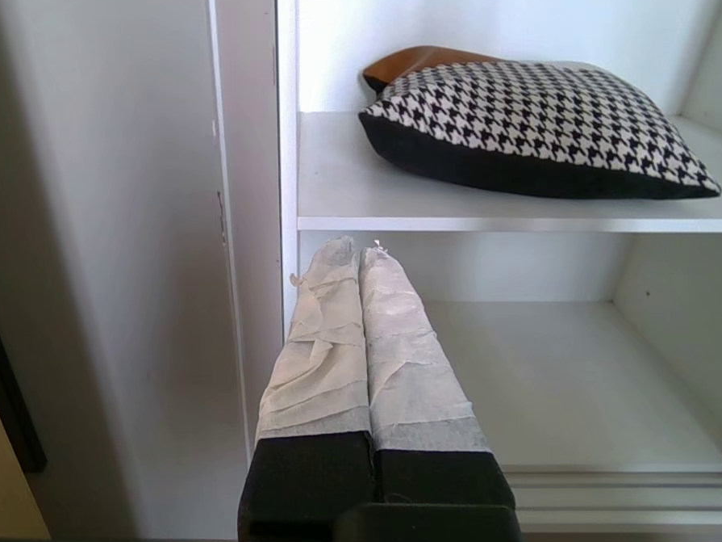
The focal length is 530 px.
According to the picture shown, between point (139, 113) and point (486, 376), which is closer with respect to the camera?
point (139, 113)

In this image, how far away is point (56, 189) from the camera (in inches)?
17.59

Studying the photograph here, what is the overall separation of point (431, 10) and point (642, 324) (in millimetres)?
780

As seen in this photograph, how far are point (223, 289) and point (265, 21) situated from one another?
252mm

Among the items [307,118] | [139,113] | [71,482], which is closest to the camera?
[139,113]

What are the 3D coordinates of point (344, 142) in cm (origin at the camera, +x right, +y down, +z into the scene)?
(-3.0, -20.4, 84.9)

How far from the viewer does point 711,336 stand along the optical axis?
39.61 inches

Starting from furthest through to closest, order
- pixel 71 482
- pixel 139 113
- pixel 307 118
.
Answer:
pixel 307 118, pixel 71 482, pixel 139 113

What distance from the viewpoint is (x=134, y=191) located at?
18.03 inches

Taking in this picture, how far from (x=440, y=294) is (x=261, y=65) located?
0.884 meters

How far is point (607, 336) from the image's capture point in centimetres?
118.8

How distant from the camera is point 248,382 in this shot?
1.953 feet

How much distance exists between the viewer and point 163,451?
2.084ft

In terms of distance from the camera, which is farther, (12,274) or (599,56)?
(599,56)

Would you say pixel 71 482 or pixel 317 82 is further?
pixel 317 82

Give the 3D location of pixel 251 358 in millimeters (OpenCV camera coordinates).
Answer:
(-125, 98, 579)

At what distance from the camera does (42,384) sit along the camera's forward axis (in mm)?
562

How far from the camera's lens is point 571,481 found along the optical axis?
877 millimetres

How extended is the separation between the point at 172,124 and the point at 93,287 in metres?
0.191

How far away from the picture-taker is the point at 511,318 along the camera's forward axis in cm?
121.9

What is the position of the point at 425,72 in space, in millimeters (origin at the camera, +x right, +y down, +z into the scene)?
(82, -264, 723)

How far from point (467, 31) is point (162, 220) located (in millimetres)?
725

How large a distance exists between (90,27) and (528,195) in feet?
1.732
